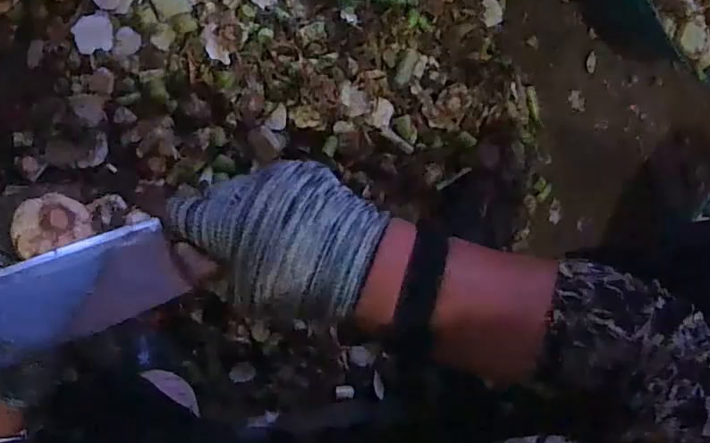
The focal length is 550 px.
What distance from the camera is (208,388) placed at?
622 mm

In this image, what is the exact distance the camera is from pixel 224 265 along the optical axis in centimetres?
30.3

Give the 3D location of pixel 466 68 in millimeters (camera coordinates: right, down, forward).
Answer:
(145, -180, 655)

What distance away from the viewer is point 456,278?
31.0 centimetres

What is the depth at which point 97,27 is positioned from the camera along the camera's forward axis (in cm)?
47.3

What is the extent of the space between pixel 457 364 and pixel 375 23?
398 millimetres

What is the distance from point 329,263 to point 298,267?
17 mm

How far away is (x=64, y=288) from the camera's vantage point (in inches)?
10.00

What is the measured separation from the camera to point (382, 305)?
0.312 meters

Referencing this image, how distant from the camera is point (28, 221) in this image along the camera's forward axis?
25.9cm

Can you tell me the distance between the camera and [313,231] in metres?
0.305

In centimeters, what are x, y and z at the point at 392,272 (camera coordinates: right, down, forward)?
(2.2, 2.9, 31.4)

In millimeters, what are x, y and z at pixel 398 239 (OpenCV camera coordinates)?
(26, 11, 321)

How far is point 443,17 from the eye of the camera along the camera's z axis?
2.108 feet
